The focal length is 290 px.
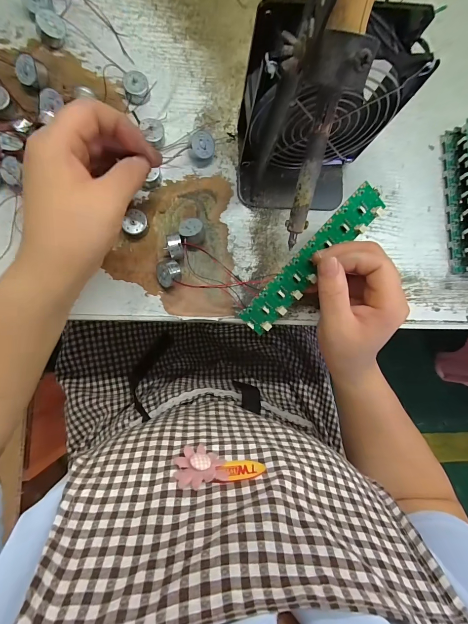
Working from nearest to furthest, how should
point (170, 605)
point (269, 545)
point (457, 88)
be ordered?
point (170, 605) → point (269, 545) → point (457, 88)

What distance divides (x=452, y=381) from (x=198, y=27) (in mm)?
1185

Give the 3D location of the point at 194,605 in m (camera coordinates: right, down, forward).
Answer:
(-0.018, 0.135, 0.132)

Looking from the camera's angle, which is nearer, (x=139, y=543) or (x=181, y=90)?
(x=139, y=543)

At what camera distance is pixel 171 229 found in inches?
11.20

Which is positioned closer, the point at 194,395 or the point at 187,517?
the point at 187,517

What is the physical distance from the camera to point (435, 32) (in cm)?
33.7

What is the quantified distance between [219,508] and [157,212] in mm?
253

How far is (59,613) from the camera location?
13.0 cm

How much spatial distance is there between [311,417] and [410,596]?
298mm

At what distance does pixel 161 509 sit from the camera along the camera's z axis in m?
0.179

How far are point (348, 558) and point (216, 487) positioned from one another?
86 mm

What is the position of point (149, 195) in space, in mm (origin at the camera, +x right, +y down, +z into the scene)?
(-83, -114, 282)

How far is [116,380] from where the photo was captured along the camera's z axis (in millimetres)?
445

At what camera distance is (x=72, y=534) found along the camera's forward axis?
163mm

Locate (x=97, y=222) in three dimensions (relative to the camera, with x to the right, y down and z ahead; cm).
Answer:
(-8.8, -5.7, 18.5)

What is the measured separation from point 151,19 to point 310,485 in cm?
45.4

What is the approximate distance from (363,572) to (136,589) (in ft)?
0.394

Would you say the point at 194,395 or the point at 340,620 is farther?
the point at 194,395

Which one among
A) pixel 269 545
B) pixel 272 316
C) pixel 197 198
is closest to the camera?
pixel 269 545

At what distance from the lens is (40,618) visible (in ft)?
0.414

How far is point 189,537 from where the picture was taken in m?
0.163

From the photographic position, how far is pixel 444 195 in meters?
0.315
